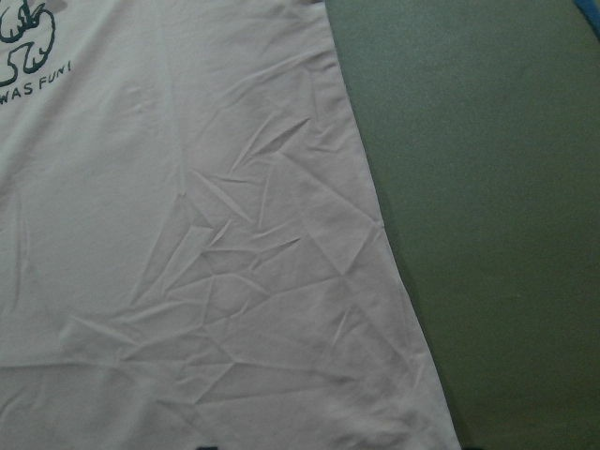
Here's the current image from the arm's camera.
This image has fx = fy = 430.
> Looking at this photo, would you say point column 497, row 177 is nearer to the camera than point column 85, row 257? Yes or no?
Yes
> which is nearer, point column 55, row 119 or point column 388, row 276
point column 388, row 276
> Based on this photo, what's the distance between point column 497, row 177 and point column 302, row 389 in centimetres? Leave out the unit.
15.4
